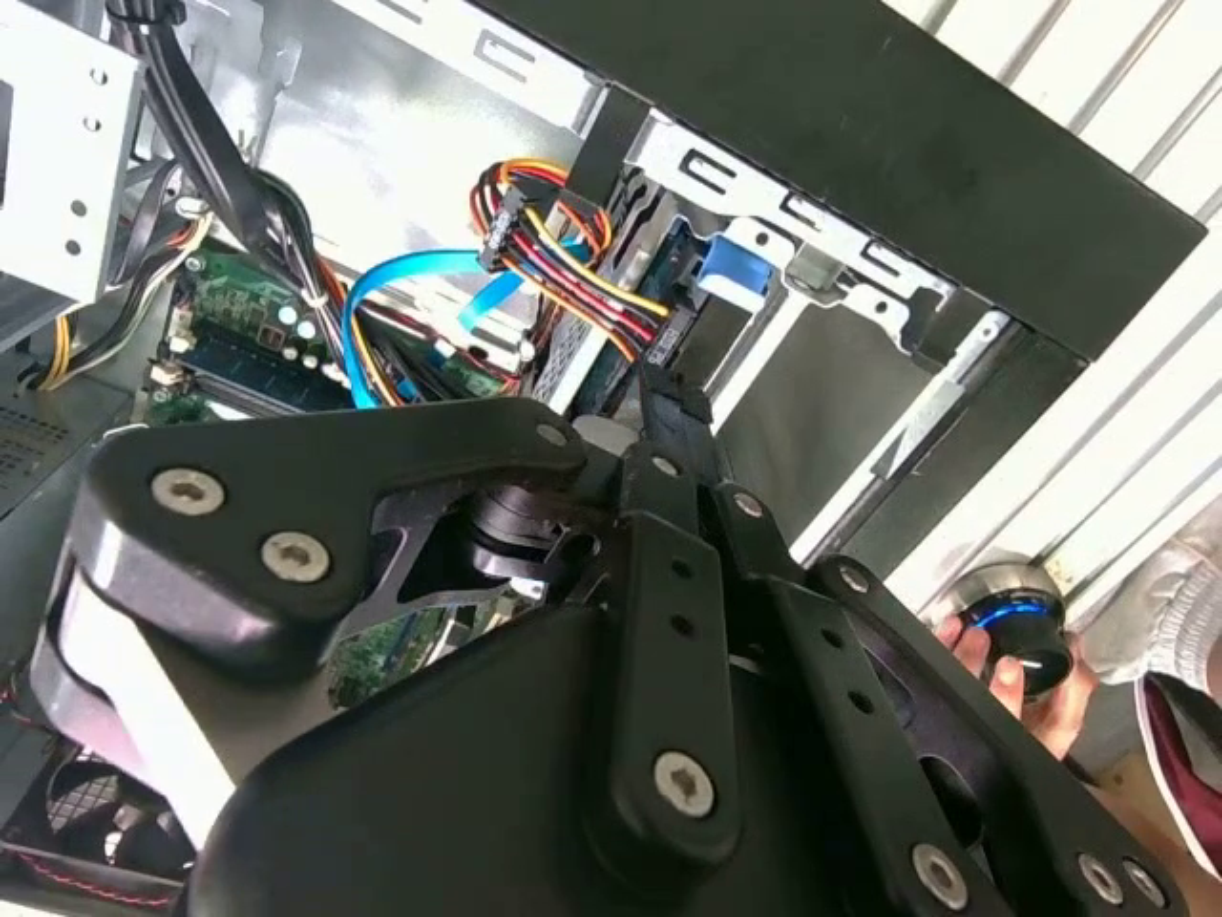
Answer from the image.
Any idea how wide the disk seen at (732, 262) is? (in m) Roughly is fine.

Around 0.02 m

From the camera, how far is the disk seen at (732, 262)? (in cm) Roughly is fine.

Around 18 cm

